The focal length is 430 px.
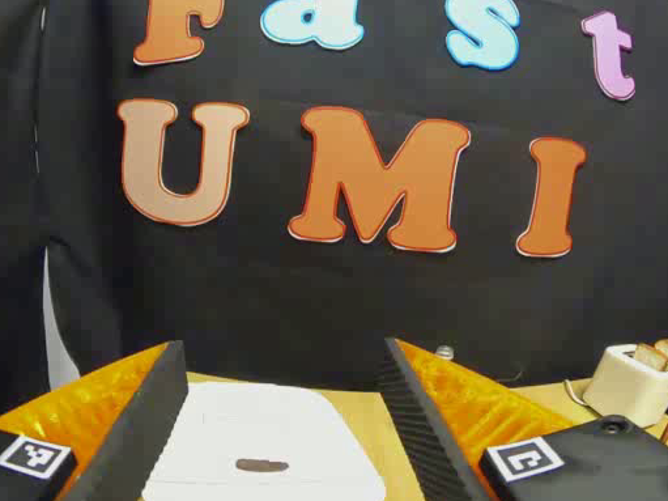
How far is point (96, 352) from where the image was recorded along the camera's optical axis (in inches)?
40.17

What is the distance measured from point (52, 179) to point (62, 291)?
1.110 ft

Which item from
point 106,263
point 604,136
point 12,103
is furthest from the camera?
point 106,263

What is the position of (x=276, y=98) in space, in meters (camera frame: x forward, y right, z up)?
(0.816, -0.117, 0.359)

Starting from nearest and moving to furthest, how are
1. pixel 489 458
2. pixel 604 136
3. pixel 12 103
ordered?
pixel 489 458 → pixel 12 103 → pixel 604 136

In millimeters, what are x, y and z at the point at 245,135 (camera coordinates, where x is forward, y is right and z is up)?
(831, -186, 272)

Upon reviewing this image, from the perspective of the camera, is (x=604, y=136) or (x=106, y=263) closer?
(x=604, y=136)

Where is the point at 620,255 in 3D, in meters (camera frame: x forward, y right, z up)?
(0.900, 0.741, -0.055)

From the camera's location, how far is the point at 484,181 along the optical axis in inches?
33.85

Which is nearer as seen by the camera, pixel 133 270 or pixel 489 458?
pixel 489 458

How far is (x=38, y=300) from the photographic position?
0.884m

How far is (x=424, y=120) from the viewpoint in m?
0.831

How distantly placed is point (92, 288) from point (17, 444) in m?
1.071

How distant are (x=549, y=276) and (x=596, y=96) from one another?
20.09 inches

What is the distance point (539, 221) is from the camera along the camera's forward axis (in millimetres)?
881

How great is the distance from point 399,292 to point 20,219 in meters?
0.895

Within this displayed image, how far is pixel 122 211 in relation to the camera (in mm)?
911

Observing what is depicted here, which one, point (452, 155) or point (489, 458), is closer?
point (489, 458)

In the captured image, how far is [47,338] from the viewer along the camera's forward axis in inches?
37.35

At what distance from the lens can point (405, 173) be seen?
849 millimetres

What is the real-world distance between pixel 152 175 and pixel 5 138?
37.6cm

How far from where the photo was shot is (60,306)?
37.17 inches

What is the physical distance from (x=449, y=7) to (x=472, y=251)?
24.89 inches
